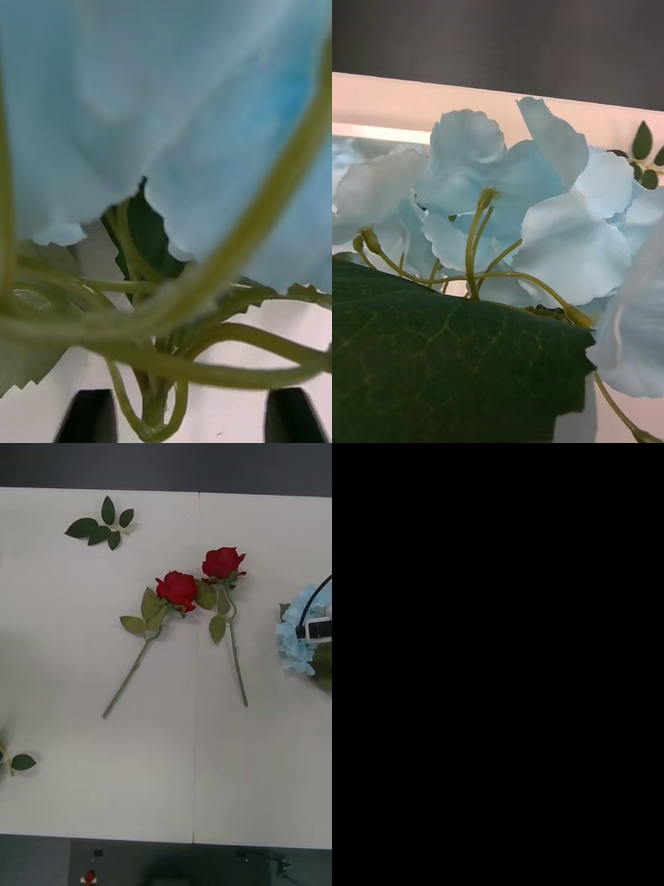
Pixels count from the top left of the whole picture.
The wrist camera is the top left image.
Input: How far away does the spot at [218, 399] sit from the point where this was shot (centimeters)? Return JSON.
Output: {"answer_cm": 13.5}
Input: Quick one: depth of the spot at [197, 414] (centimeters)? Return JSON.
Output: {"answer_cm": 13.6}
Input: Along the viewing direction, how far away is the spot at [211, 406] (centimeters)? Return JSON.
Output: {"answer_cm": 13.6}
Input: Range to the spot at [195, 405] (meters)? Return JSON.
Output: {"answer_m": 0.133}
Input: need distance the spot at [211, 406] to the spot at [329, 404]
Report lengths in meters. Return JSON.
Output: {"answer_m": 0.063}
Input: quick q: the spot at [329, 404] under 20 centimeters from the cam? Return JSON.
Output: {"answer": true}
